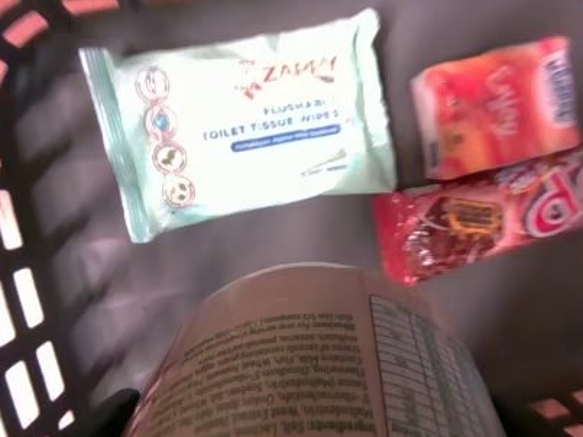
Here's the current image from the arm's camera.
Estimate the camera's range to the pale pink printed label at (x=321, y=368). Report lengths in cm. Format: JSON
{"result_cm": 6.4}
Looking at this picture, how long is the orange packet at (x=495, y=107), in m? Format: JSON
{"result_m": 0.074}
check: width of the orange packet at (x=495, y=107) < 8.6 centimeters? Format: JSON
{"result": true}
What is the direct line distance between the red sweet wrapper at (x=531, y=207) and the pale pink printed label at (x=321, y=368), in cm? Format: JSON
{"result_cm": 21.4}
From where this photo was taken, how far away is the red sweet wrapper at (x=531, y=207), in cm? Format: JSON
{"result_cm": 24.0}
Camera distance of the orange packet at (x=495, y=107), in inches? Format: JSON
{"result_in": 8.5}
